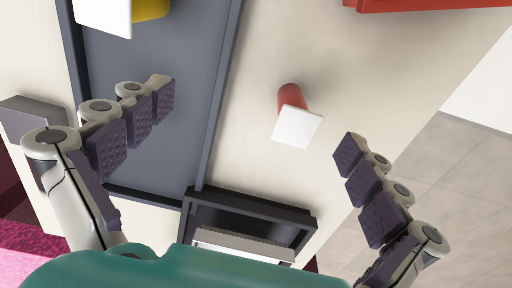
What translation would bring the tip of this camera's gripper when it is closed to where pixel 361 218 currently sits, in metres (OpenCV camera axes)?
(0.051, 0.055, -0.036)

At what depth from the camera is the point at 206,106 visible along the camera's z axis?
241 mm

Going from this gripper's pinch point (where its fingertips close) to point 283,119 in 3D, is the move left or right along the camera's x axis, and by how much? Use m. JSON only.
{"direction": "right", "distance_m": 0.019}

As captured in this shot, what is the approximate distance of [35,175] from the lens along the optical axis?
7.2cm

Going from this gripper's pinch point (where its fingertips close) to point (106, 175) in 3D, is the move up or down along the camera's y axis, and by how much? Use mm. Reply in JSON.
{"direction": "down", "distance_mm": 29}

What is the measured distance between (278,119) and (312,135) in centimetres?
3.2

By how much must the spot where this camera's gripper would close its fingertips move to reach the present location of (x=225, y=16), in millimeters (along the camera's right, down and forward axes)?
(-30, -95, 42)

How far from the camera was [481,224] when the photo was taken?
138.7cm

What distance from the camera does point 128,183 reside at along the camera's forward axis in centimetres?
31.7

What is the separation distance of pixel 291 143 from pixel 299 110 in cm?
3.1

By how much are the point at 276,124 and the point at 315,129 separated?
32 millimetres

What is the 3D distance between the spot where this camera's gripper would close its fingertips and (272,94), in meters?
0.097

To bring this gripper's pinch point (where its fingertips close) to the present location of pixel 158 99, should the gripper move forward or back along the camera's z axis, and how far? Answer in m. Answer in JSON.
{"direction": "back", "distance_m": 0.029}

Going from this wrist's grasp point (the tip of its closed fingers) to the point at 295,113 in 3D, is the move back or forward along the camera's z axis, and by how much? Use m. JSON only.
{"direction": "forward", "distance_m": 0.021}

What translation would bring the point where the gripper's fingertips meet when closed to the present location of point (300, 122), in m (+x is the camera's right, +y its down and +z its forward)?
(0.032, -0.001, 0.025)

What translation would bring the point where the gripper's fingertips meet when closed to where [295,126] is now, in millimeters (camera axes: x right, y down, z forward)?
(29, 2, 27)

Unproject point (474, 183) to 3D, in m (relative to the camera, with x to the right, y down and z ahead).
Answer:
(1.199, 0.217, 1.206)

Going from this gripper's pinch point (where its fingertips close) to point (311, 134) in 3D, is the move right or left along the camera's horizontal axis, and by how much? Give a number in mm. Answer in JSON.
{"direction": "right", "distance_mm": 42}

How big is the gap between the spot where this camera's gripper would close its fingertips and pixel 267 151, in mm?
134

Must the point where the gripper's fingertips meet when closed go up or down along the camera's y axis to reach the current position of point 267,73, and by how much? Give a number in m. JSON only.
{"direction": "up", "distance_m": 0.056}
